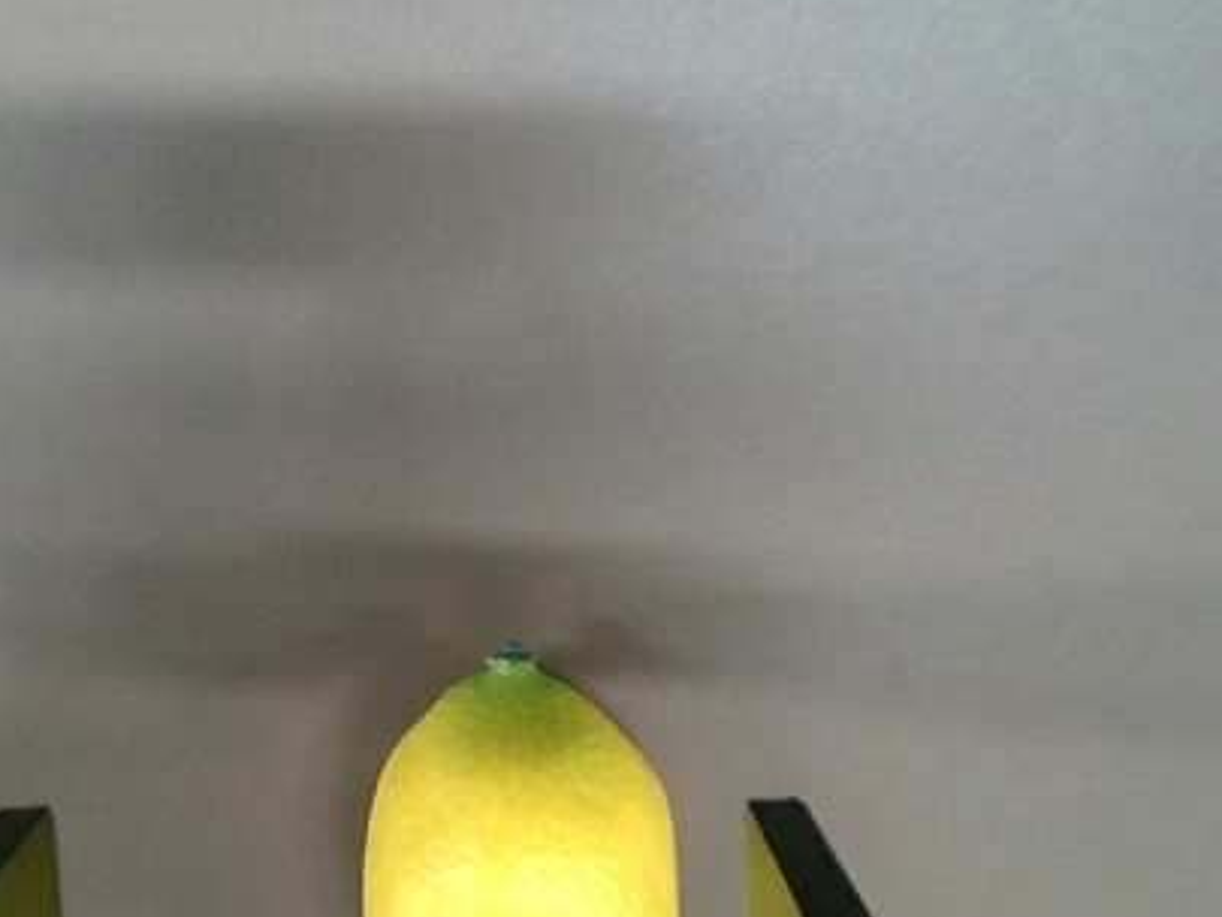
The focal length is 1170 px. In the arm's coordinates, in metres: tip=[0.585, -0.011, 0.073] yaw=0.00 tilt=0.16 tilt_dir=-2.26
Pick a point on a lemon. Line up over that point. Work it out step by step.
Lemon: at (523, 906)
Where the gripper would land: (461, 598)
Offset right in the image ≈ 0.016 m
Offset up in the image ≈ -0.033 m
Image right, in the arm's axes = (cos(yaw), sin(yaw)) = (cos(0.00), sin(0.00)) = (1.000, 0.000)
Image up, in the arm's axes = (-sin(yaw), cos(yaw)) = (0.000, 1.000)
Move = offset right × image right + offset up × image up = 0.016 × (1.000, 0.000) + (-0.033) × (0.000, 1.000) = (0.016, -0.033) m
Goal = tip + move = (0.585, -0.011) + (0.016, -0.033) = (0.601, -0.044) m
Distance to move = √(0.016² + (-0.033)²) = 0.037 m
Lined up to begin with (within 0.02 m)? 0.037 ≥ 0.02, so no
